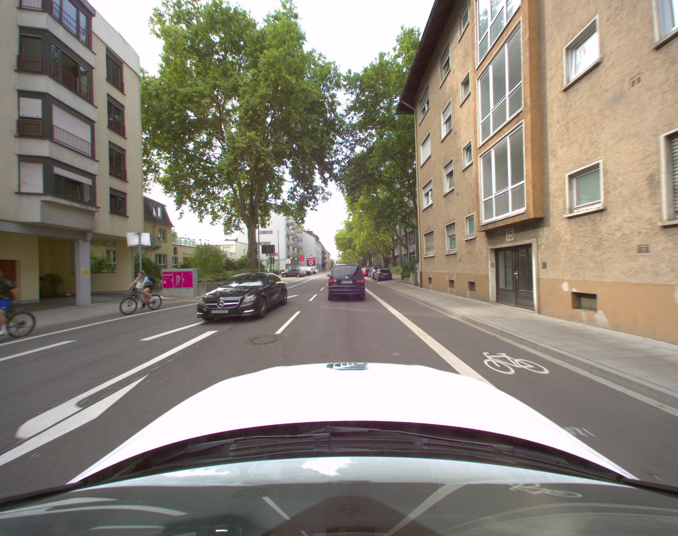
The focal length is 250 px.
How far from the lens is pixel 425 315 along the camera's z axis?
309 inches

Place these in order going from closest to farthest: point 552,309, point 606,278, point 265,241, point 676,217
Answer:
point 676,217
point 606,278
point 552,309
point 265,241

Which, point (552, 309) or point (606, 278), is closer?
point (606, 278)

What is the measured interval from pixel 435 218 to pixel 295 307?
9.31m

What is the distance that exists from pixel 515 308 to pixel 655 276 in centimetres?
352

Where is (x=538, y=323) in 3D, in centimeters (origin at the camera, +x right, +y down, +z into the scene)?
(443, 128, 577)

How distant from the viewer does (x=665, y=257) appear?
4219 mm

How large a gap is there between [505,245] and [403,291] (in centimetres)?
766

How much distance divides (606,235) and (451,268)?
7.26 m

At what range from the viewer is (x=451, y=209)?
12.2m

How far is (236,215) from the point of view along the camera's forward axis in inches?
1456

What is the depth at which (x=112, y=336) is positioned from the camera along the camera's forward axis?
251 inches

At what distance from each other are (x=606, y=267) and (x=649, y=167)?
188 centimetres

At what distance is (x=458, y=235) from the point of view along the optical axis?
1159 centimetres

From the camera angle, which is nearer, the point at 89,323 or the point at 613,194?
the point at 613,194

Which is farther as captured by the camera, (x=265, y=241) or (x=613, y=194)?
(x=265, y=241)

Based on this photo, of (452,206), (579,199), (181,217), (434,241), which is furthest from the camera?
(181,217)

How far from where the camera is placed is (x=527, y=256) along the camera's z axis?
24.5ft

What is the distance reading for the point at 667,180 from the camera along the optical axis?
4.24 m

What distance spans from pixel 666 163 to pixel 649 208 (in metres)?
0.73

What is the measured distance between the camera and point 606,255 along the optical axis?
516 cm

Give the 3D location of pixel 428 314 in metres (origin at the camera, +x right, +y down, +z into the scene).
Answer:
(2.63, 1.49, 7.91)

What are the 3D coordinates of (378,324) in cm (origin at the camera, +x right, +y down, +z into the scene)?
(91, 149, 663)
